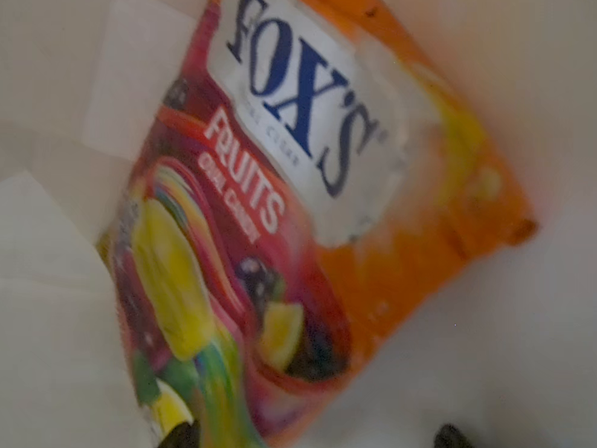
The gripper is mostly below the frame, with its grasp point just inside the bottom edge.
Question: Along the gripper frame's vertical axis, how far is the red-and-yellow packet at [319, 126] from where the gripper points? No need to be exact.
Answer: You'd move 6 cm up.

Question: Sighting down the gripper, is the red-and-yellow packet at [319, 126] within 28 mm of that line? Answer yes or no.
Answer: No.

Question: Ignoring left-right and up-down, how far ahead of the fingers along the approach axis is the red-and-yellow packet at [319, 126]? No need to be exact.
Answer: 4 cm ahead.

